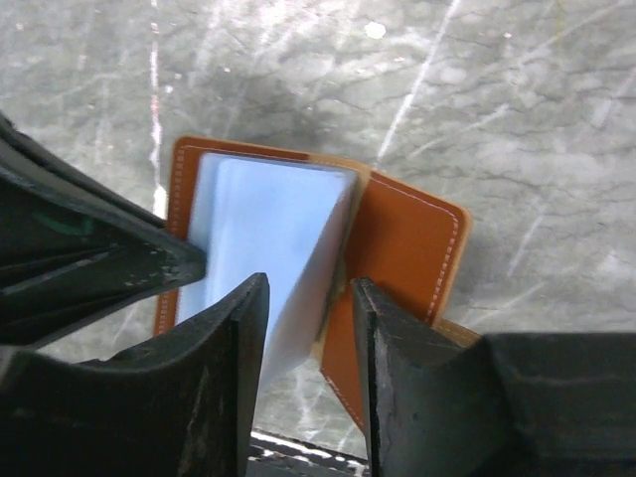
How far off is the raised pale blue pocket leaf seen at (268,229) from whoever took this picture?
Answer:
159 mm
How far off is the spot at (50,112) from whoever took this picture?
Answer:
232 mm
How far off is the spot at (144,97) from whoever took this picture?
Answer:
212 mm
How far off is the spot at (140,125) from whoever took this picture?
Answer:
216 mm
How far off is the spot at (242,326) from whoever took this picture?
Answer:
103 mm
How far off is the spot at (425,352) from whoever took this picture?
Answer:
75 mm
